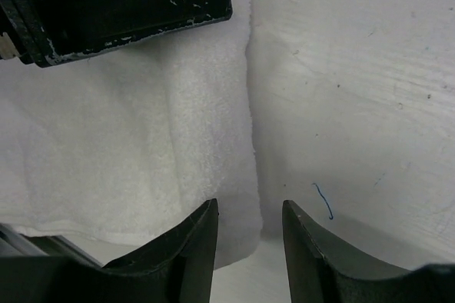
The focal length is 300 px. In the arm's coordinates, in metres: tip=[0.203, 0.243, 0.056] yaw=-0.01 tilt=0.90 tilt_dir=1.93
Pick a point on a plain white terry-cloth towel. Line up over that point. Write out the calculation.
Plain white terry-cloth towel: at (120, 139)
Where the gripper would land: (280, 195)
Offset right in the image ≈ -0.111 m
Offset up in the image ≈ 0.036 m
Image right, in the arm's axes = (cos(yaw), sin(yaw)) = (cos(-0.01), sin(-0.01)) = (1.000, -0.010)
Image up, in the arm's axes = (-sin(yaw), cos(yaw)) = (0.010, 1.000)
Move = offset right · image right + offset up · image up = -0.111 · (1.000, -0.010) + 0.036 · (0.010, 1.000) = (-0.111, 0.037) m
Goal = tip + move = (0.203, 0.243) + (-0.111, 0.037) = (0.092, 0.280) m
Distance to move = √((-0.111)² + 0.037²) = 0.117 m
Lined up to begin with (within 0.02 m)? 0.117 ≥ 0.02, so no
